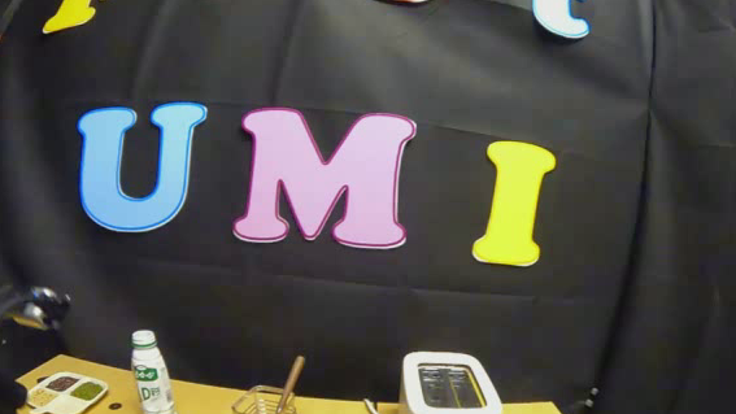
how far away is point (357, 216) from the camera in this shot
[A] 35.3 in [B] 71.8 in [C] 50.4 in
A
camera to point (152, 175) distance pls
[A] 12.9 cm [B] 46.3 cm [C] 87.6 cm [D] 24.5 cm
C
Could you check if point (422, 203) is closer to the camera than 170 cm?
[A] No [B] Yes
B
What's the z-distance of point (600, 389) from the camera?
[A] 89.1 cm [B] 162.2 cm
A
